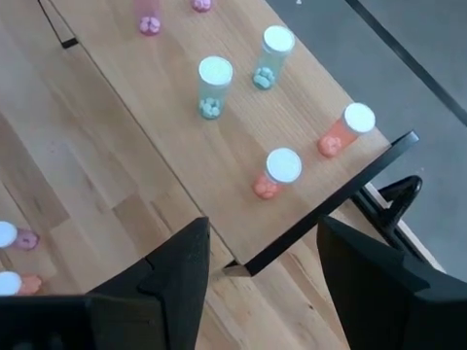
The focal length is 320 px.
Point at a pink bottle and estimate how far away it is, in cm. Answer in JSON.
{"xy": [354, 124], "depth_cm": 25.1}
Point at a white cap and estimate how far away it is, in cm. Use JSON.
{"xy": [283, 158], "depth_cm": 23.2}
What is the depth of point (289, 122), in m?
0.314
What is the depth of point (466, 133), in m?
1.602
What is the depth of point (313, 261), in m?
0.426
